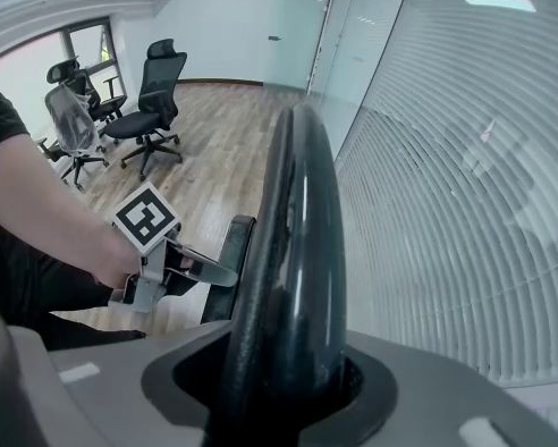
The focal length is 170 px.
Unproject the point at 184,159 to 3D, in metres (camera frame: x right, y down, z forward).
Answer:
(-0.919, -0.640, 1.507)

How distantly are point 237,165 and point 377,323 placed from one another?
1.571 m

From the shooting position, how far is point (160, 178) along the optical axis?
4.400 feet

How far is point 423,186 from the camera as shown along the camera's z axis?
412mm

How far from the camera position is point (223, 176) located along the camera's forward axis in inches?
57.16

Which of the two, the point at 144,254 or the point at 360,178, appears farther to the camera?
the point at 360,178

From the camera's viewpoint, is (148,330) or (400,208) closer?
(400,208)

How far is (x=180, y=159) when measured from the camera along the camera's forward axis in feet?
4.801

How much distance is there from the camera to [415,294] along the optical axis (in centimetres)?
37.2

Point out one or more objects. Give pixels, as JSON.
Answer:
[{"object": "backrest", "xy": [295, 233]}]

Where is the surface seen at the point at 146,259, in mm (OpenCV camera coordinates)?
(-155, 40, 168)

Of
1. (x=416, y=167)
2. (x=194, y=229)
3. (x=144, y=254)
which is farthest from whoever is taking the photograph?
(x=194, y=229)

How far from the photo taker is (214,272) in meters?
0.229

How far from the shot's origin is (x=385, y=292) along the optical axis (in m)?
0.501

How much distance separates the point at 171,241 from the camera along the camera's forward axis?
19.2 centimetres

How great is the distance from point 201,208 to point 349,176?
105.0 centimetres

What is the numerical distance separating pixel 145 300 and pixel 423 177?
687mm

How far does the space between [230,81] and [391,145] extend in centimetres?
364.1
